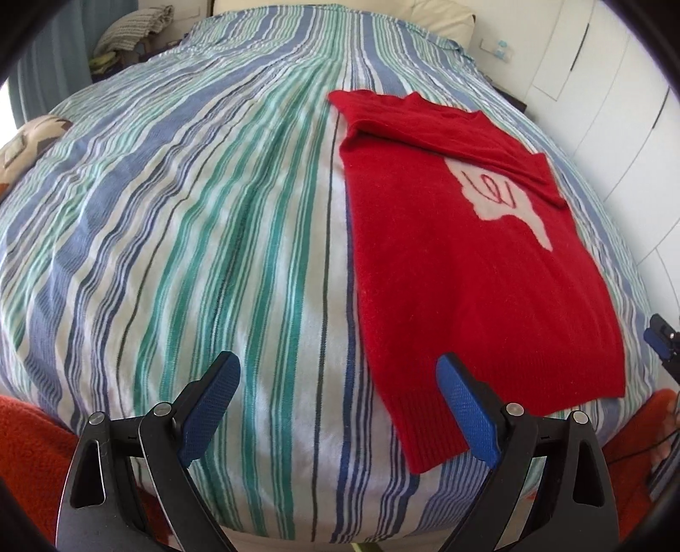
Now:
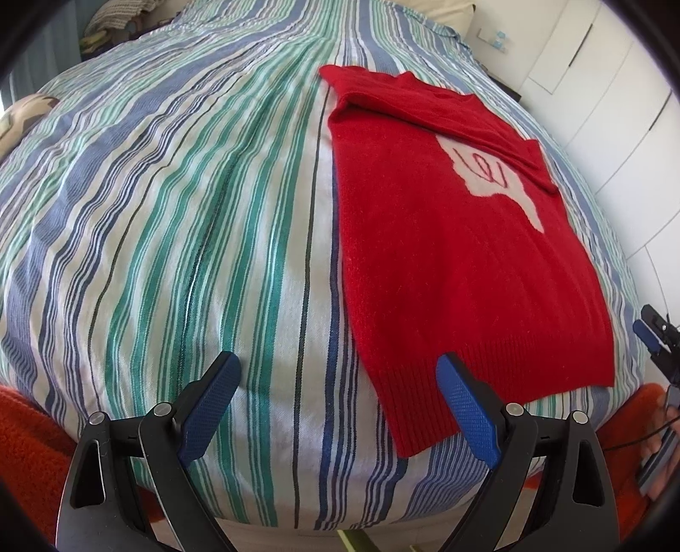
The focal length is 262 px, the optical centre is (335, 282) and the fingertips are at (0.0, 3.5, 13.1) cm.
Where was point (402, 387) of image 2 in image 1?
[414, 410]
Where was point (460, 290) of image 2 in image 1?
[470, 316]
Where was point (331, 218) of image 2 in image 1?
[346, 251]
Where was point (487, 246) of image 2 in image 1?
[496, 270]
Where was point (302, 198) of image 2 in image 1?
[318, 231]
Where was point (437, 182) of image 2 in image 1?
[447, 209]
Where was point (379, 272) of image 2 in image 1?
[393, 303]
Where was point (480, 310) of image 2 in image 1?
[489, 334]
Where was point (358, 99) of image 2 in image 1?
[367, 126]
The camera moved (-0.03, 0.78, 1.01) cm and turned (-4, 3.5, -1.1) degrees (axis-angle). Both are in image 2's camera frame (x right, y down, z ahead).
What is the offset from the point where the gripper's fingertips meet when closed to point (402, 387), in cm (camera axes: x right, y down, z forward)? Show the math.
Match in image 1: (414, 410)
Lens distortion: too large to triangulate
Depth by eye: about 11.9 cm
Right of the camera: about 3.3 cm
Down from the camera: about 5.2 cm
From the fingertips = (right, down, depth) - fingertips = (3.3, 5.2, 11.9) - (0.0, 3.5, 13.1) = (3.3, 1.7, -1.2) cm
Is that point where the fingertips would close? maybe
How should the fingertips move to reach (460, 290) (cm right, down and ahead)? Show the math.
Match in image 1: (470, 316)
Lens distortion: too large to triangulate
Depth by eye: about 14.7 cm
Right of the camera: about 7.6 cm
Down from the camera: about 0.5 cm
From the fingertips = (right, down, depth) - fingertips = (7.6, 0.5, 14.7) - (0.0, 3.5, 13.1) = (7.6, -3.0, 1.6) cm
Is that point where the fingertips would close? no
